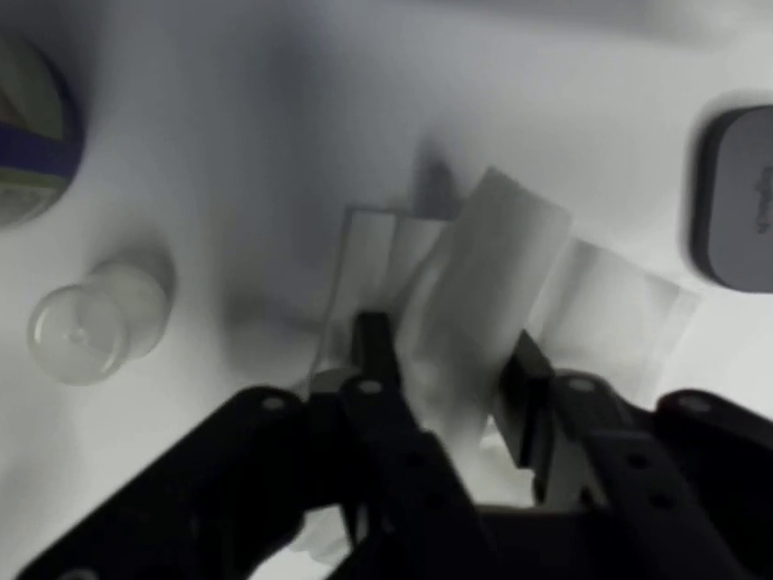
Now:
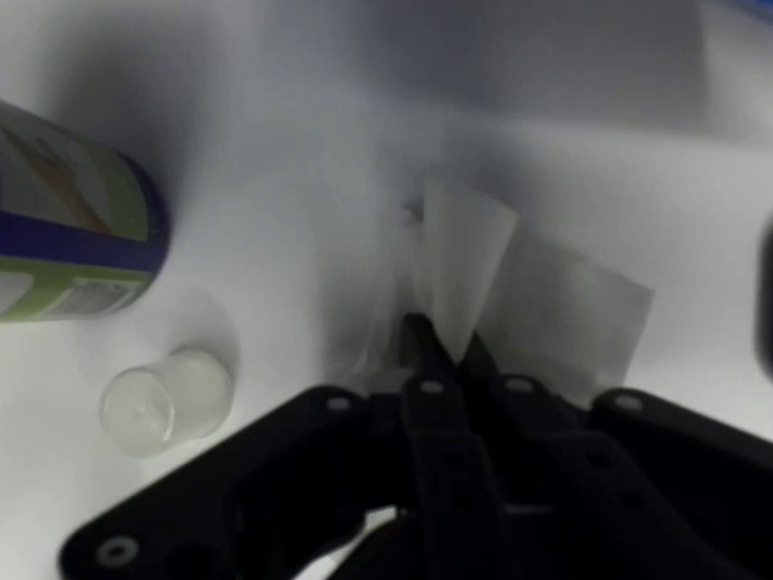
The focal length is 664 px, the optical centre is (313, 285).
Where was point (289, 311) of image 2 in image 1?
[228, 219]
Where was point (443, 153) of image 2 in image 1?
[392, 46]
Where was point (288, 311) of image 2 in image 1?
[227, 219]
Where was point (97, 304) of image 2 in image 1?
[9, 215]
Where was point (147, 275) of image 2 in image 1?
[62, 182]
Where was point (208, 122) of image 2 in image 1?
[124, 1]
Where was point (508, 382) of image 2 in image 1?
on the gripper
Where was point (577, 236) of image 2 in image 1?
[525, 136]
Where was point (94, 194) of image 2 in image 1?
[8, 80]
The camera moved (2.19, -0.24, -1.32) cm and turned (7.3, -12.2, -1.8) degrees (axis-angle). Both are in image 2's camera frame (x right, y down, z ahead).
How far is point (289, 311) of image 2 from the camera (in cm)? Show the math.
Same point in image 1: (228, 219)
Lens distortion: small
Without the rotation = (228, 219) rotated by (-7.3, 12.2, 1.8) degrees = (371, 304)
Disparity in x = 371 − 289 = 82 px
Pixels from centre = 371 − 313 = 58 px
Depth = (focal length × move right − pixels from centre × move ahead) ÷ disparity = (664 × 2.19 − 58 × (-1.32)) ÷ 82 = (1454.16 − (-76.56)) ÷ 82 = 1530.72 ÷ 82 = 18.7 cm
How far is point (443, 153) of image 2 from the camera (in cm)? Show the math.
Same point in image 1: (392, 46)
Lens distortion: small
Without the rotation = (392, 46) rotated by (-7.3, 12.2, 1.8) degrees = (542, 134)
Disparity in x = 542 − 443 = 99 px
Pixels from centre = 542 − 313 = 229 px
Depth = (focal length × move right − pixels from centre × move ahead) ÷ disparity = (664 × 2.19 − 229 × (-1.32)) ÷ 99 = (1454.16 − (-302.28)) ÷ 99 = 1756.44 ÷ 99 = 17.7 cm
